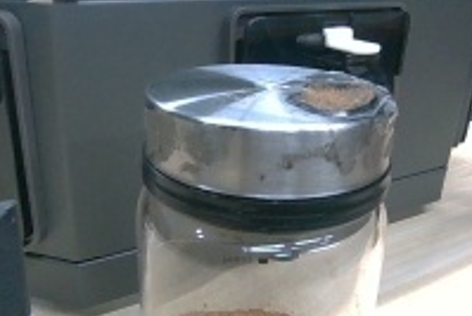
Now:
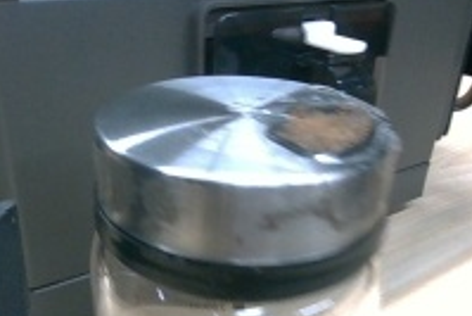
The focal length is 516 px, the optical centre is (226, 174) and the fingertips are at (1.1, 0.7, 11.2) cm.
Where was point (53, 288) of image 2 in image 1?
[96, 262]
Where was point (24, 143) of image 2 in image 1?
[78, 128]
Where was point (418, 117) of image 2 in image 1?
[432, 122]
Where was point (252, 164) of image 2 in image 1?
[274, 117]
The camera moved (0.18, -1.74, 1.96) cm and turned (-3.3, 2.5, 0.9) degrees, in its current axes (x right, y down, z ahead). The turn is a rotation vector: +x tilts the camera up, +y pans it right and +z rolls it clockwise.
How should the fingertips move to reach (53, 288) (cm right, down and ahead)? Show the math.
Same point in image 1: (96, 262)
Lens distortion: small
With the camera's turn undone = (96, 262) rotated by (3.3, -2.5, -0.9) degrees = (74, 235)
Disparity in y = 235 − 288 = -53 px
Pixels from centre = 235 − 174 = 61 px
Depth = (focal length × move down − pixels from centre × move ahead) / disparity = (516 × (-1.74) − 61 × 1.96) / (-53) = (-897.84 − 119.56) / (-53) = -1017.4 / (-53) = 19.2 cm
Right of the camera = (x − centre x) × depth / focal length = (53 − 226) × 19.2 / 516 = -6.4 cm
Down from the camera = (y − centre y) × depth / focal length = (288 − 174) × 19.2 / 516 = 4.2 cm
From the fingertips = (right, down, depth) − fingertips = (-6.4, 4.2, 19.2) − (1.1, 0.7, 11.2) = (-7.5, 3.5, 8.0) cm
Would closing now pinch that exact spot? no
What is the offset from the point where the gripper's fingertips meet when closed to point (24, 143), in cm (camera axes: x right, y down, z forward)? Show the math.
Same point in image 1: (78, 128)
Lens distortion: small
With the camera's turn undone = (78, 128) rotated by (3.3, -2.5, -0.9) degrees = (51, 100)
Disparity in y = 100 − 143 = -43 px
Pixels from centre = 100 − 174 = -74 px
Depth = (focal length × move down − pixels from centre × move ahead) / disparity = (516 × (-1.74) − (-74) × 1.96) / (-43) = (-897.84 − (-145.04)) / (-43) = -752.8 / (-43) = 17.5 cm
Right of the camera = (x − centre x) × depth / focal length = (24 − 226) × 17.5 / 516 = -6.9 cm
Down from the camera = (y − centre y) × depth / focal length = (143 − 174) × 17.5 / 516 = -1.1 cm
From the fingertips = (right, down, depth) − fingertips = (-6.9, -1.1, 17.5) − (1.1, 0.7, 11.2) = (-8.0, -1.8, 6.3) cm
Would closing now pinch that exact spot? no
